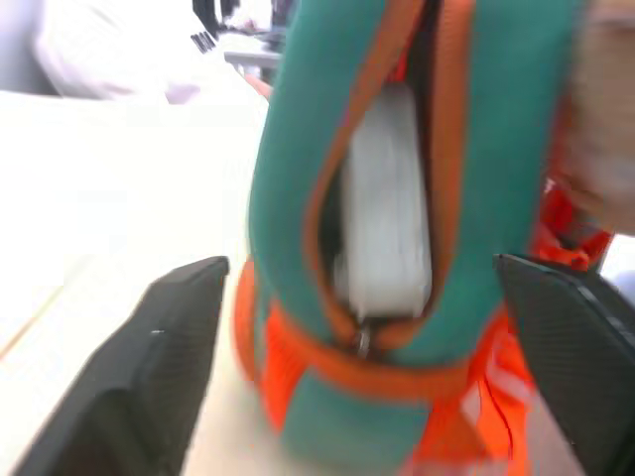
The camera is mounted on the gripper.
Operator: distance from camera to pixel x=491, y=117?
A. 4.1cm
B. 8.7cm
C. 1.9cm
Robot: B. 8.7cm
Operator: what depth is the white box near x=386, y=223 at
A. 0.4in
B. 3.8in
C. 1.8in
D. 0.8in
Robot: B. 3.8in
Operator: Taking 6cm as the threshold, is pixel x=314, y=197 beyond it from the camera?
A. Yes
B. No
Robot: A. Yes
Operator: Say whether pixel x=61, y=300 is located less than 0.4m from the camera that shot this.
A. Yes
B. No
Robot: A. Yes
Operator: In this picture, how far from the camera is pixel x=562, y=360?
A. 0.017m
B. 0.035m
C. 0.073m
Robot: C. 0.073m
